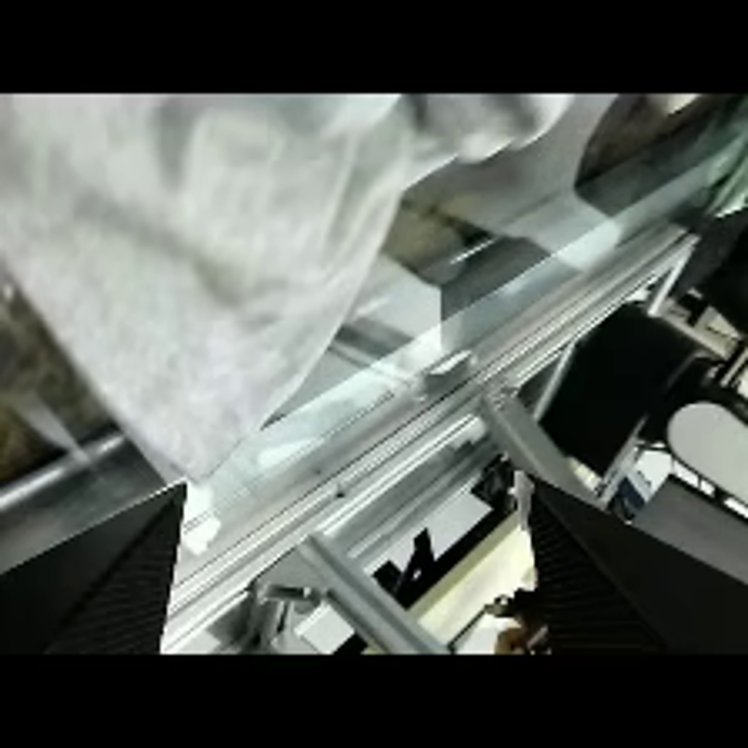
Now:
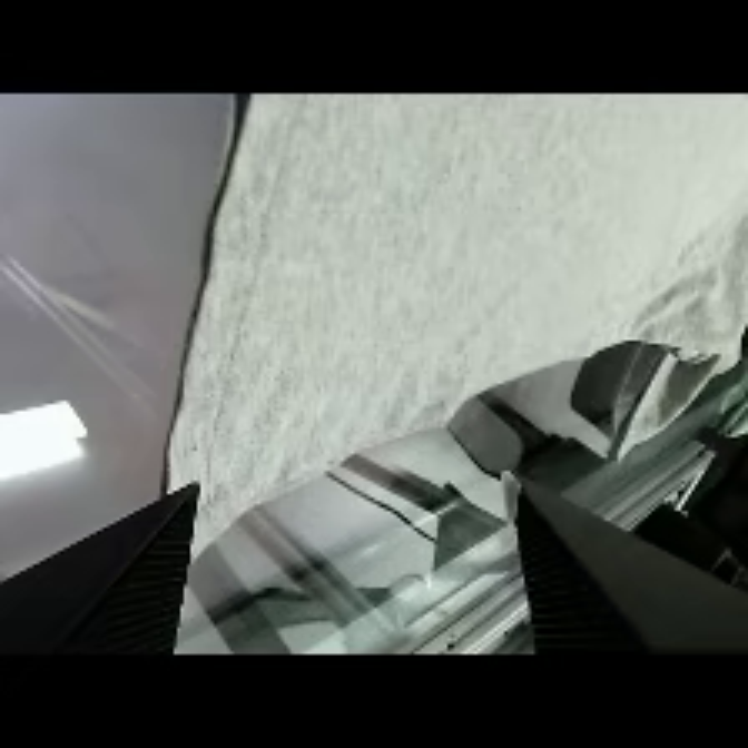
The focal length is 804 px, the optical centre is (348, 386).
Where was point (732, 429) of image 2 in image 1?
[722, 205]
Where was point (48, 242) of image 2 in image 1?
out of view
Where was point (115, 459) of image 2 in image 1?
out of view
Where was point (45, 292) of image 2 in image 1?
out of view
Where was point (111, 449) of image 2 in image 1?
out of view
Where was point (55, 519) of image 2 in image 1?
out of view
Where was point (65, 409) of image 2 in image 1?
out of view
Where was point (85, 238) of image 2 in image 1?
out of view
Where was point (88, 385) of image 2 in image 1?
out of view
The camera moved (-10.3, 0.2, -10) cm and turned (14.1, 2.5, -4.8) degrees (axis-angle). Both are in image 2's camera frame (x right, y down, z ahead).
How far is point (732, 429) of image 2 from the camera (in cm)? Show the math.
Match in image 1: (722, 205)
Lens distortion: small
Corrected for the turn = (722, 205) rotated by (-14.1, -2.5, 4.8) degrees = (678, 436)
Shift in x = 678 - 732 = -54 px
Pixels from centre = 678 - 348 = 330 px
Depth = (focal length * move right - pixels from centre * move ahead) / shift = (804 * (-10.3) - 330 * (-10)) / (-54) = (-8281.2 - (-3300)) / (-54) = -4981.2 / (-54) = 92.2 cm
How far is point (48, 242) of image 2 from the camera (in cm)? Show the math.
Match in image 1: out of view, so can't triangulate
Depth by eye ~ 16.8 cm
